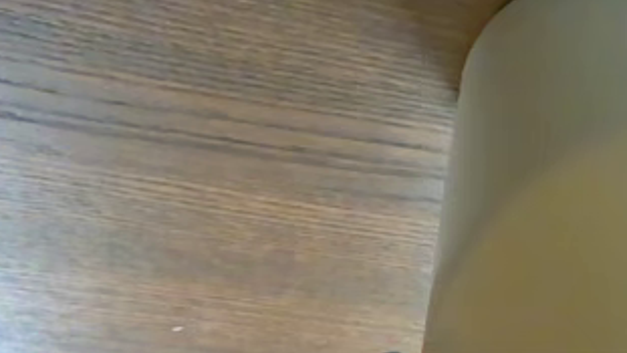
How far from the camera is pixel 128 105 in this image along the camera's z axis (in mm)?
214

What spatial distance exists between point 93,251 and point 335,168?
9.0cm

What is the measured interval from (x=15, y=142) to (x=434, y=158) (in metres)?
0.133

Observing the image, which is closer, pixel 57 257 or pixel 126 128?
pixel 126 128

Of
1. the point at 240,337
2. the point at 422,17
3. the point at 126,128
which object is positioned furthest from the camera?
the point at 240,337

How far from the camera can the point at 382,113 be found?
21.4 cm

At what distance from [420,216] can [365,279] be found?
0.113ft

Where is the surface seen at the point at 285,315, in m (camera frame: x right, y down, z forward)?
(-0.010, 0.054, 0.262)

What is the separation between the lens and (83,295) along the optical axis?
25.7cm

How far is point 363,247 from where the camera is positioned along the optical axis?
243 mm

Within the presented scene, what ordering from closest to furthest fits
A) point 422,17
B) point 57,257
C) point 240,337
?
point 422,17, point 57,257, point 240,337

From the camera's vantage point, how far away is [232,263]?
0.813 feet

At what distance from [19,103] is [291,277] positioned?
106mm

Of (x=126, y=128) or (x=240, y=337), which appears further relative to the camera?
(x=240, y=337)

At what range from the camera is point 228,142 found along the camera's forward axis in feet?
0.724

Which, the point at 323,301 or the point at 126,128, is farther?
the point at 323,301

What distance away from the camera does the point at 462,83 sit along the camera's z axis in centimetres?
19.6

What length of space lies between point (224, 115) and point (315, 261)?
0.217 feet

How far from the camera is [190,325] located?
26.4 centimetres

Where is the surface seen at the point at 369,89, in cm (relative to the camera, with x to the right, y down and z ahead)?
(1.8, -2.8, 20.9)

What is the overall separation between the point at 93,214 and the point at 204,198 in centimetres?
3.7

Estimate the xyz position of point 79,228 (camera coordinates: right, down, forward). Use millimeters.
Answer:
(-78, 18, 240)

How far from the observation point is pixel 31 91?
0.698 ft
